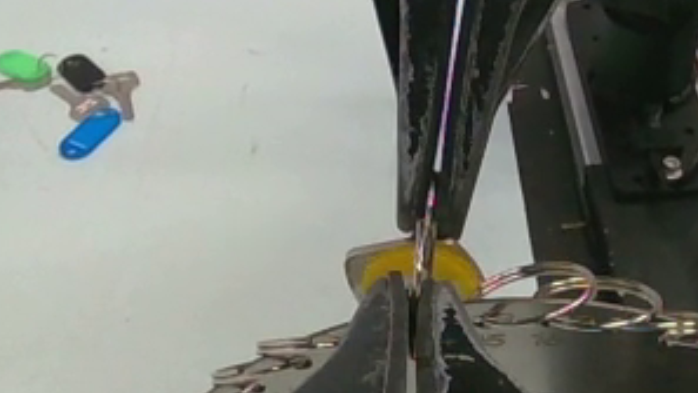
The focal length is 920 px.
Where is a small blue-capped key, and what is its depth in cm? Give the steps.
Position in the image: (97, 128)
Endpoints: (66, 157), (114, 108)
Span in the image = √((114 - 66)² + (157 - 108)²) = 69 px
True span ≈ 4.6 cm
Depth = focal length × true span / span in the image = 920 × 4.6 / 69 = 61.3 cm
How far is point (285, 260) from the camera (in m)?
0.514
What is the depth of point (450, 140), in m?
0.160
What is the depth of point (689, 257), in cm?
50.1
